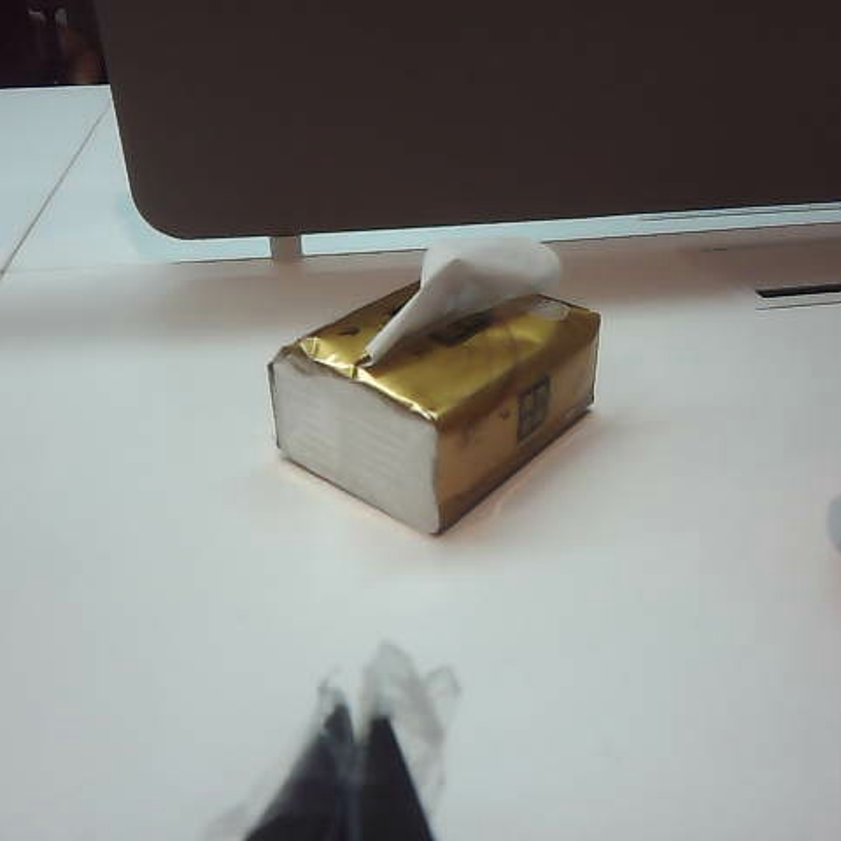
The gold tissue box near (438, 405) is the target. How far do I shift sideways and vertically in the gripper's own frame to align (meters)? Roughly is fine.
right 0.01 and down 0.07
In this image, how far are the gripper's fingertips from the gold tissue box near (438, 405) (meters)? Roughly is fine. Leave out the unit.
0.23
